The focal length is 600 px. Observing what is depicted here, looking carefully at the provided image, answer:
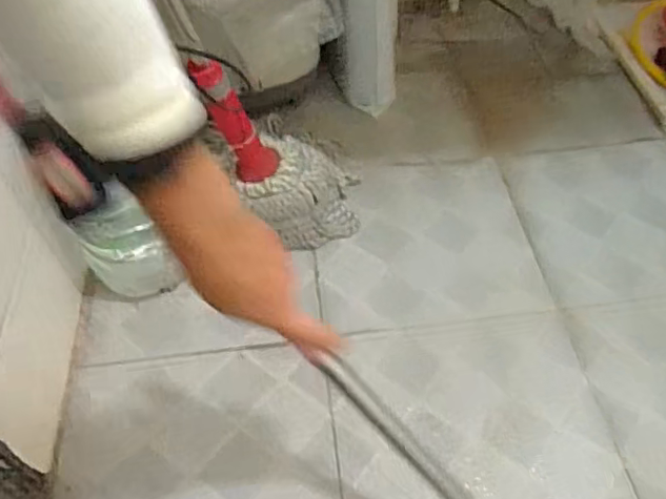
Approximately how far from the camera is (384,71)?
0.97 m

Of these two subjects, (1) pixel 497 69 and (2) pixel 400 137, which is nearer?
(2) pixel 400 137

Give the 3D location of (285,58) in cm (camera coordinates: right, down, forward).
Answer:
(-6.4, -26.5, 84.3)

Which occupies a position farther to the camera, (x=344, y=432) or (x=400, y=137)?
(x=400, y=137)

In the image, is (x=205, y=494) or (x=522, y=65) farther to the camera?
(x=522, y=65)

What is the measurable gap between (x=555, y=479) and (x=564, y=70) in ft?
2.44

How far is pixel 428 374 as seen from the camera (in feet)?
2.25

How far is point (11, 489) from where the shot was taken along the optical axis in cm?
61.1

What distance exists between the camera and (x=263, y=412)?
2.177 ft

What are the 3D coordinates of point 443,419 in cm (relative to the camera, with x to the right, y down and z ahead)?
(12.3, 18.9, 64.8)

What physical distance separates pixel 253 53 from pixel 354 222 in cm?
26.8

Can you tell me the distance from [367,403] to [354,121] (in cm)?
61.4

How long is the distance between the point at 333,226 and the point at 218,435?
0.32 meters

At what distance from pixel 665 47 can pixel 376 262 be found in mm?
701

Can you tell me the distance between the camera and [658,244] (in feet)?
2.52

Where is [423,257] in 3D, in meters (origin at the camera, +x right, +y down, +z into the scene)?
(0.123, 0.012, 0.796)

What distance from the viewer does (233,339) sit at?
28.56 inches

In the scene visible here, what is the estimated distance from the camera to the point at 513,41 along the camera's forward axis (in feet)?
3.66

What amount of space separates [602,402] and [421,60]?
2.274 ft

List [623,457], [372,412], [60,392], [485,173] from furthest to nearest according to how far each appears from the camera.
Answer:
[485,173] > [60,392] > [623,457] > [372,412]

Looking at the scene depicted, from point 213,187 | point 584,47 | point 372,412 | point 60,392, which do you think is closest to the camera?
point 213,187

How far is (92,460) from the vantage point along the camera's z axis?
0.64m

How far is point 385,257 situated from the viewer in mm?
798
